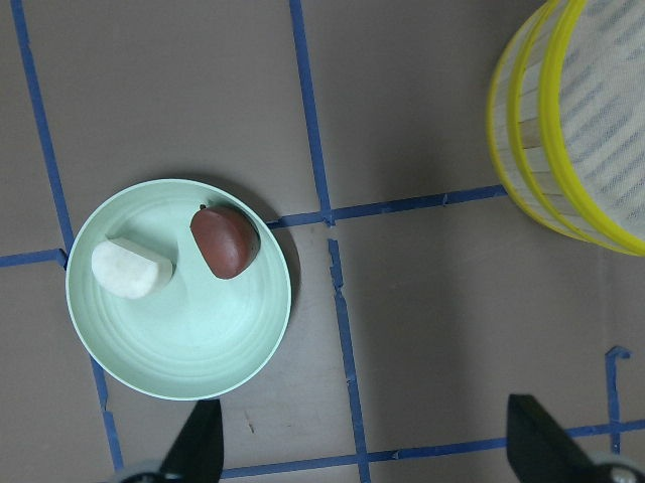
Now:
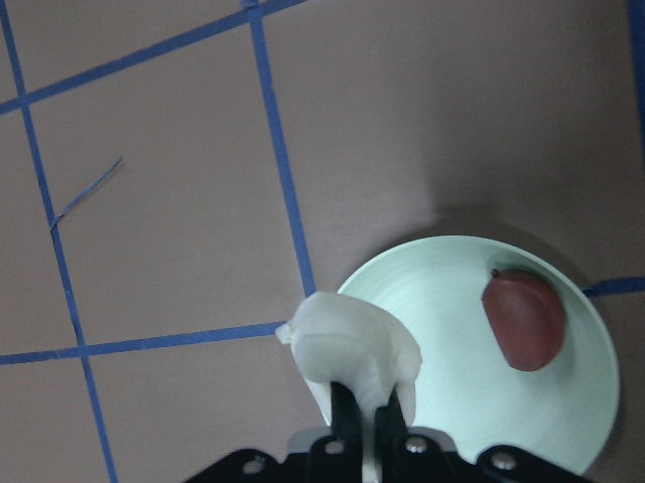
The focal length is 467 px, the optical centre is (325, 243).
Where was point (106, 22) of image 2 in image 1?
out of view
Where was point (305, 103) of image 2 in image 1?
[59, 62]
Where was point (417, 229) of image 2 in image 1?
[154, 175]
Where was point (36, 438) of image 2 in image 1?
out of view
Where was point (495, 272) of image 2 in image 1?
[202, 206]
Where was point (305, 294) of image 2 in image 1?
[61, 227]
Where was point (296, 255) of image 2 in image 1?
[52, 193]
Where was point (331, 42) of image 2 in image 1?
[81, 14]
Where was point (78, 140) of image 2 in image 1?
out of view
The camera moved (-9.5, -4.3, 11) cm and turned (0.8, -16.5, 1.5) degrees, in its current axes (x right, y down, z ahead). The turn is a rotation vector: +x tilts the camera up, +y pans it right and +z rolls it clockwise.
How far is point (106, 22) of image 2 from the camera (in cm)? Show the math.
Same point in image 1: out of view, so can't triangulate
Depth by eye ≈ 38.3 cm
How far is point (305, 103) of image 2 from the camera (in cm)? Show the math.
Same point in image 1: (59, 62)
Lens distortion: small
With the camera's turn undone = (59, 62) rotated by (-0.8, 16.5, -1.5) degrees = (213, 93)
Disparity in x = 213 − 305 = -92 px
Pixels from centre = 213 − 325 = -112 px
Depth = (focal length × move right − pixels from centre × move ahead) ÷ disparity = (467 × (-9.5) − (-112) × 11) ÷ (-92) = (-4436.5 − (-1232)) ÷ (-92) = -3204.5 ÷ (-92) = 34.8 cm
